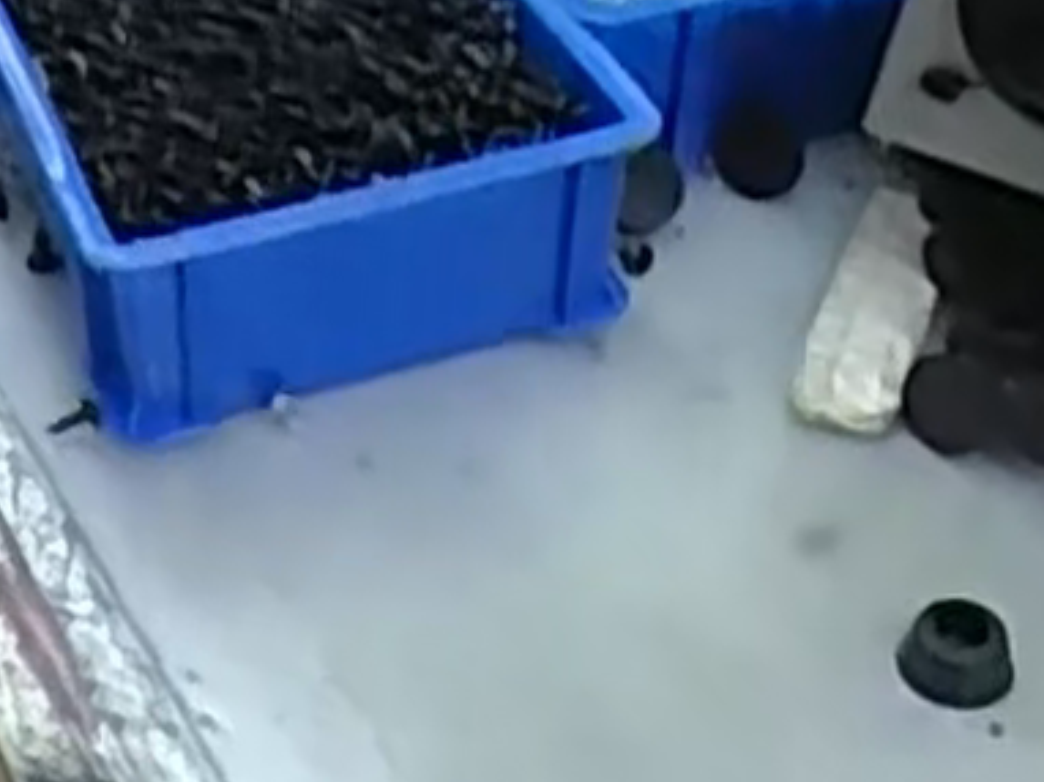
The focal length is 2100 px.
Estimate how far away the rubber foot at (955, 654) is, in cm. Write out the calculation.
Edge pixels: (895, 657), (1012, 657)
Real size ≈ 2.6 cm
Apparent size = 1012 - 895 = 117 px
Distance from the camera = focal length · real size / apparent size = 2100 · 2.6 / 117 = 46.7 cm
